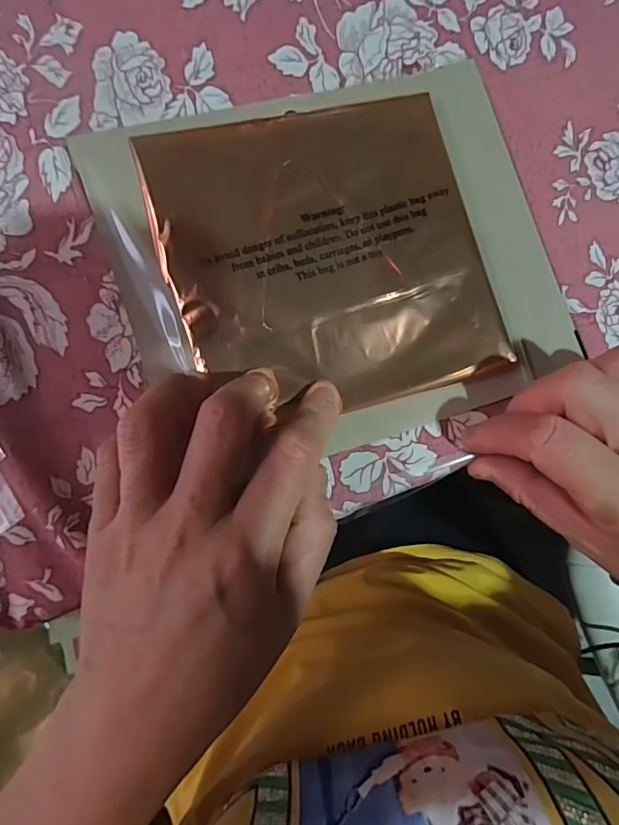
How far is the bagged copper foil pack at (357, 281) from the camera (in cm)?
21.3
